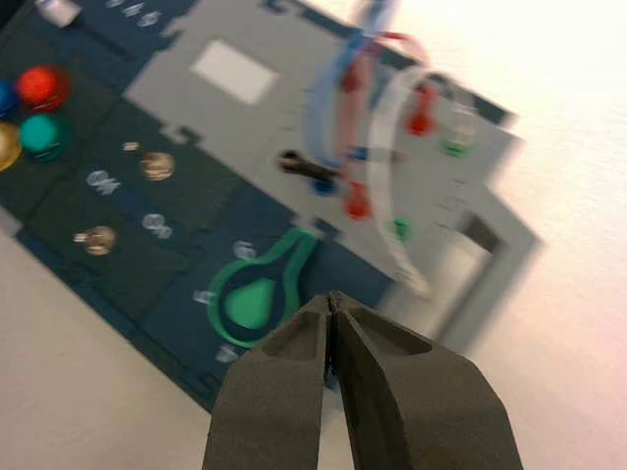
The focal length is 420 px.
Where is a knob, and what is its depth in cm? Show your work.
Pixel: (258, 299)
Edges: (225, 301), (272, 304)
Apparent span = √((272 - 225)² + (304 - 301)²) = 47 px
True span ≈ 2.3 cm
Depth = focal length · true span / apparent span = 420 · 2.3 / 47 = 20.6 cm
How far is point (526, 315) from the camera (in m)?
0.278
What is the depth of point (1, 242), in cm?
34.3
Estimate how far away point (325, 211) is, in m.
0.222
